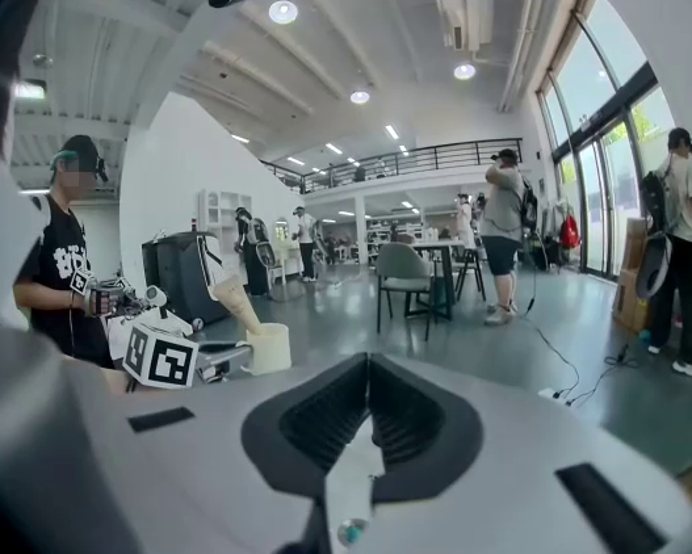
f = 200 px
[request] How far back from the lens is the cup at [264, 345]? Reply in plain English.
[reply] The cup at [264, 345] is at a depth of 14.0 inches.
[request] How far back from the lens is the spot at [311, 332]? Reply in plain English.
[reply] The spot at [311, 332] is at a depth of 76.3 inches.
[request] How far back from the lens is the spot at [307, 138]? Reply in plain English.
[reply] The spot at [307, 138] is at a depth of 276.8 inches.
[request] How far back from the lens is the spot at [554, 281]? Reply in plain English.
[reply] The spot at [554, 281] is at a depth of 91.7 inches.
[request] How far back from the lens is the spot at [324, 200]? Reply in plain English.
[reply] The spot at [324, 200] is at a depth of 278.9 inches.
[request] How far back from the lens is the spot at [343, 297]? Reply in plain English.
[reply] The spot at [343, 297] is at a depth of 119.7 inches.
